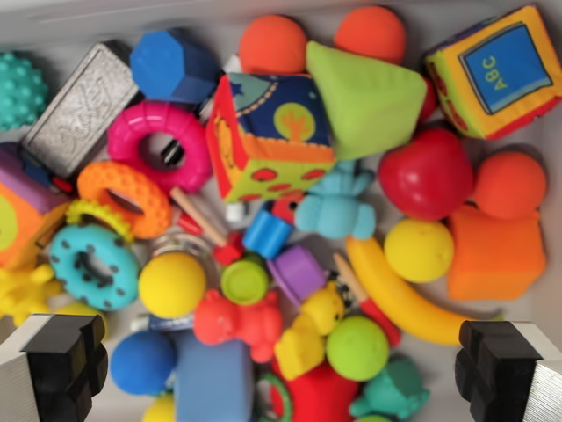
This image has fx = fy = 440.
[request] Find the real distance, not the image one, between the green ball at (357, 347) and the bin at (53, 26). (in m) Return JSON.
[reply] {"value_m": 0.378}
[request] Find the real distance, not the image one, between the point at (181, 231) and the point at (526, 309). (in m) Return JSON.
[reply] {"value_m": 0.366}
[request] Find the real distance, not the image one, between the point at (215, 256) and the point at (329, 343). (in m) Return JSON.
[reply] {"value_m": 0.143}
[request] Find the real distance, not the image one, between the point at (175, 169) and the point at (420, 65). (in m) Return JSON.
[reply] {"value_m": 0.250}
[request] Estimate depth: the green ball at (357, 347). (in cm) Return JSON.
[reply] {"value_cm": 43.0}
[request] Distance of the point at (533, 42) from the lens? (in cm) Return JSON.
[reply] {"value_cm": 32.6}
